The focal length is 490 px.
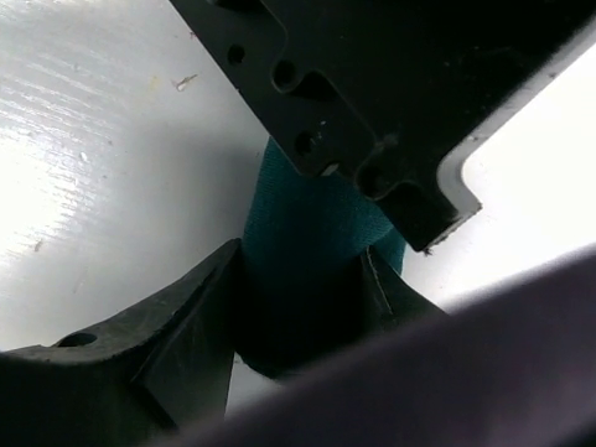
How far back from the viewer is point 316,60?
65 millimetres

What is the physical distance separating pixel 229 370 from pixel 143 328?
2.00 inches

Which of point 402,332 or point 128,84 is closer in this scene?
point 402,332

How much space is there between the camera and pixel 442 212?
62 mm

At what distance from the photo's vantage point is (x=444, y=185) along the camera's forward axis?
0.060m

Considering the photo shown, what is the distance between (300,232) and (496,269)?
0.093 m

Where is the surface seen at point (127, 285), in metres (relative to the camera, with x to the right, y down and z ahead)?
(-0.049, 0.018, 0.142)

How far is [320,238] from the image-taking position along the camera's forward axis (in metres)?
0.120

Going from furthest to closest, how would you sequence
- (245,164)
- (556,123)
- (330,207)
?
1. (556,123)
2. (245,164)
3. (330,207)

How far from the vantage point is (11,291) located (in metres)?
0.134

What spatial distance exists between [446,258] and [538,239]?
4.0 centimetres

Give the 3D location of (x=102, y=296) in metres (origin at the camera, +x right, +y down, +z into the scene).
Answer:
(-0.055, 0.020, 0.141)

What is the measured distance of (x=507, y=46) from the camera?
0.167ft

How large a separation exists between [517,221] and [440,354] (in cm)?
12.5

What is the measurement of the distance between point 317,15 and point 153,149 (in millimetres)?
85

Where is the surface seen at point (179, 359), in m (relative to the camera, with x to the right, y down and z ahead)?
(-0.020, 0.023, 0.085)

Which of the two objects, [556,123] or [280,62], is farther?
[556,123]

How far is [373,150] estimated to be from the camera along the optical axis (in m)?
0.063

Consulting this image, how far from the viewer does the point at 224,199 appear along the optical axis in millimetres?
145

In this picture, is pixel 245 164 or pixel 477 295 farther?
pixel 477 295

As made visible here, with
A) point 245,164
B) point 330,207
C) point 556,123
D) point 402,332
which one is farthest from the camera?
point 556,123

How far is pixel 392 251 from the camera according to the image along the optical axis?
0.139 m

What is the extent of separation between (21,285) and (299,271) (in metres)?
0.076
